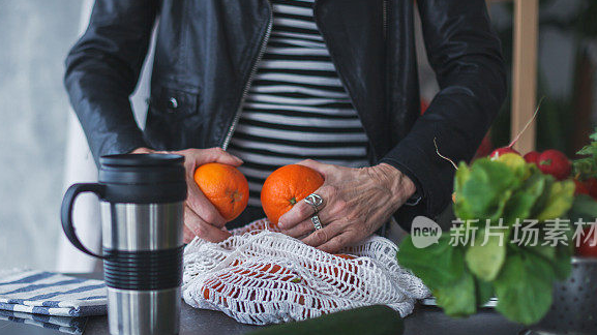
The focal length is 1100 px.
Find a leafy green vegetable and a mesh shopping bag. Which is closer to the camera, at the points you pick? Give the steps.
Leafy green vegetable: at (500, 242), depth ≈ 100.6 cm
Mesh shopping bag: at (293, 277), depth ≈ 120.9 cm
Depths: 100.6 < 120.9
Closer: leafy green vegetable
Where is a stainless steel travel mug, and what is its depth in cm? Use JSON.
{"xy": [139, 245], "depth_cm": 107.1}
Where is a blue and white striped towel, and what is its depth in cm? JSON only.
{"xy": [21, 294], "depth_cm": 130.4}
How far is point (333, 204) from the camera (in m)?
1.365
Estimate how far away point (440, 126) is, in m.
1.480
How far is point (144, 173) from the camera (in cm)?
105.9
